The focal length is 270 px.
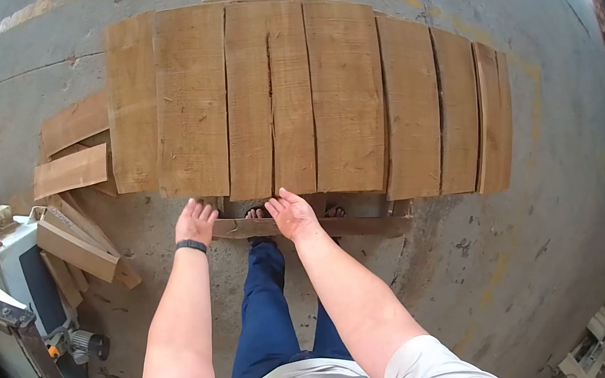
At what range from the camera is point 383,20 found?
0.615 meters

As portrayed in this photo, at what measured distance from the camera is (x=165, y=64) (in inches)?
21.94

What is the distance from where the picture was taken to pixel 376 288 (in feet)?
1.258

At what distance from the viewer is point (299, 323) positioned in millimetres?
1420

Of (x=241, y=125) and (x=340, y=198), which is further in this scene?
(x=340, y=198)

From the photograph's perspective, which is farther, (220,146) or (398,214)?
(398,214)

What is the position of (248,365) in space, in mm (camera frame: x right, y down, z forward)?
(-113, 415, 529)

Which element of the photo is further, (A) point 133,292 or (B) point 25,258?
(A) point 133,292

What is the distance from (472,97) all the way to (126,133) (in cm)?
104.3

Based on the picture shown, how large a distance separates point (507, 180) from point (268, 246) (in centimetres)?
105.6

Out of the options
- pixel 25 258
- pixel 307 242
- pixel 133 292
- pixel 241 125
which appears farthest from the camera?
pixel 133 292

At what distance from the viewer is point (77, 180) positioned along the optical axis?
90.5 centimetres

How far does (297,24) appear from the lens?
58.3 centimetres

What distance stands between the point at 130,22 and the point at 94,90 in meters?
0.600

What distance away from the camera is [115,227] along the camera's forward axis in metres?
1.063

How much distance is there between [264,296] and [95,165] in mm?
927

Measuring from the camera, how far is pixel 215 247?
1.173 metres

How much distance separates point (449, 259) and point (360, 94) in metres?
1.343

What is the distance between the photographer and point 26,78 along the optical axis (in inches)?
32.37

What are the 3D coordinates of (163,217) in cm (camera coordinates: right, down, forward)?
(-63.8, 12.5, 112.2)

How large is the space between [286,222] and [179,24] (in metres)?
0.553

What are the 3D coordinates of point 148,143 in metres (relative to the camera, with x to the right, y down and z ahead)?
(-0.384, -0.125, 0.601)

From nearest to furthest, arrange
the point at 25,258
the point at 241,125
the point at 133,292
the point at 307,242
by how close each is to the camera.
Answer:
the point at 307,242 < the point at 241,125 < the point at 25,258 < the point at 133,292
